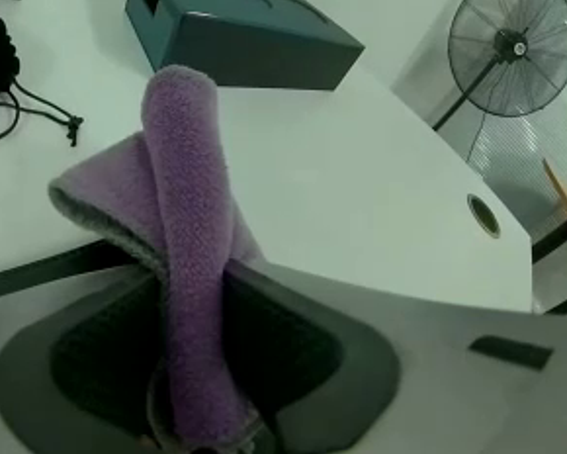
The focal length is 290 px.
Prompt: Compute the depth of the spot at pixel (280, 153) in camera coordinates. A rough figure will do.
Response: 9 inches from the camera.

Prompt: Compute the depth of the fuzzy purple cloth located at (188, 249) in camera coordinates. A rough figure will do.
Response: 4 inches from the camera.

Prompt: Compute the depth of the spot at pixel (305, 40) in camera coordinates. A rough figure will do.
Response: 10 inches from the camera.

